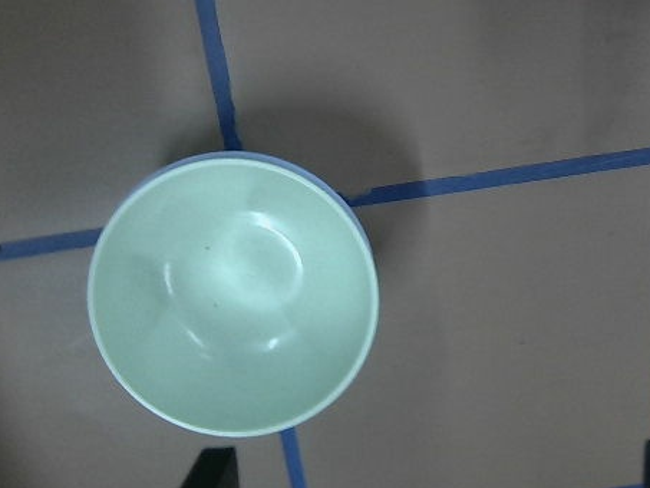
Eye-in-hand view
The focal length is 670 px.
Q1. For my lab report, what is the width of the green bowl? Measure in m.
A1. Just about 0.135 metres.

Q2. how far away is the green bowl from the camera in this shot
Measure in m.
A2. It's about 0.372 metres away.

